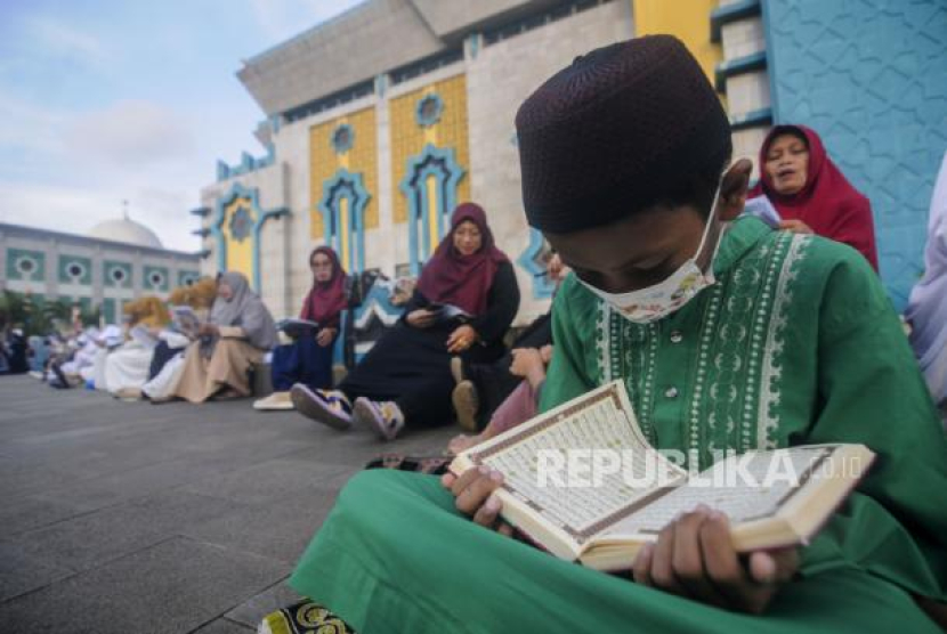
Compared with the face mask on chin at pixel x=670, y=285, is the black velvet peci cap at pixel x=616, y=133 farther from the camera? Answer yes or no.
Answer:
no
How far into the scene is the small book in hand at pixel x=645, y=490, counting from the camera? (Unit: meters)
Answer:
approx. 0.47 meters
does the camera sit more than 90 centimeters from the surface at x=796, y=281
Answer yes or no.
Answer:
no
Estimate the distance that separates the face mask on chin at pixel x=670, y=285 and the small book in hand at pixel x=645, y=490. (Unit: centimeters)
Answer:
approx. 17 centimeters
